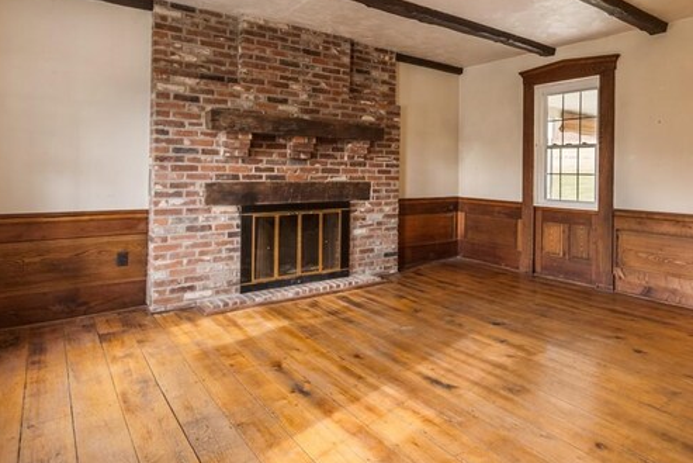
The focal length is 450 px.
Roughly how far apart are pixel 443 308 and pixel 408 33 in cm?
279

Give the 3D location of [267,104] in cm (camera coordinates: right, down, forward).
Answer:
(-74, -121, 430)

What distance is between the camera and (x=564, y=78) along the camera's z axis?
4.76 m

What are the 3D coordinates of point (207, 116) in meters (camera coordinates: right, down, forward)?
(-1.20, -1.01, 3.97)

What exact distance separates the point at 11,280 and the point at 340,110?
125 inches

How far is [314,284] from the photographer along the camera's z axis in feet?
15.1

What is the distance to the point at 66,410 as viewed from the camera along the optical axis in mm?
2407

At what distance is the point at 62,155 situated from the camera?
3.66 metres

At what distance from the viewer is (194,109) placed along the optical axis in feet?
13.0

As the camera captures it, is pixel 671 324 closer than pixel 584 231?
Yes

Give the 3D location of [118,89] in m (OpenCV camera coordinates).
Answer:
(-1.88, -1.18, 3.82)

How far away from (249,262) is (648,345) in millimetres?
3361

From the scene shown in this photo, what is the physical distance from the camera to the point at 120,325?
3.63 metres

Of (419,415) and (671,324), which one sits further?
(671,324)

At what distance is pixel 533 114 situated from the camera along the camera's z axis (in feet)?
16.8

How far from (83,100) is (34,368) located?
2.04 metres

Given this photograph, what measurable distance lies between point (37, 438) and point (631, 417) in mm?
2809

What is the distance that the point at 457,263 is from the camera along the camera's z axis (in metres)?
5.84

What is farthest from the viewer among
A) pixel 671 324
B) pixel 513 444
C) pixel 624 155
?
pixel 624 155

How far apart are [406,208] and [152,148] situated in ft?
9.85

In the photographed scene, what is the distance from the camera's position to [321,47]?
4.56 m

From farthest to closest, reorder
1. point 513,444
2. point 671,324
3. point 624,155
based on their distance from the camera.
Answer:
1. point 624,155
2. point 671,324
3. point 513,444

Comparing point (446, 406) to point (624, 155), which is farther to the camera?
point (624, 155)
